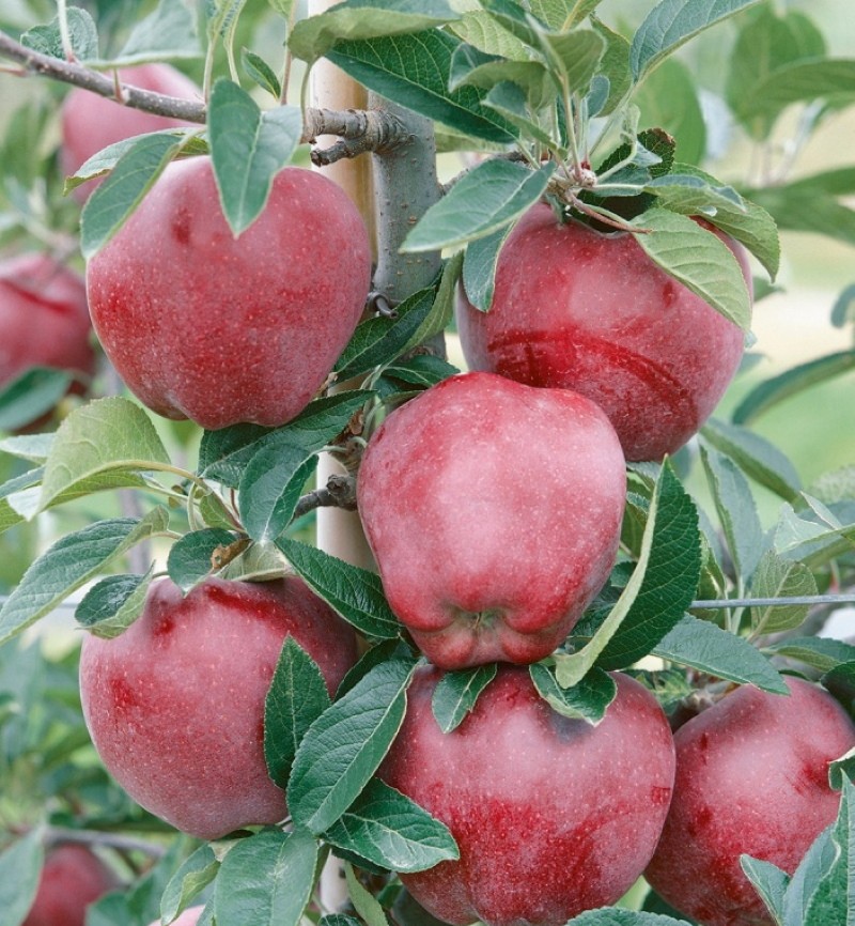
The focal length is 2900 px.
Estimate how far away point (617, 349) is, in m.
0.774
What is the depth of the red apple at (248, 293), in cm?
74.1
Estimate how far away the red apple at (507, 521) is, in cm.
74.0
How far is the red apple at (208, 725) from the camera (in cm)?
76.9
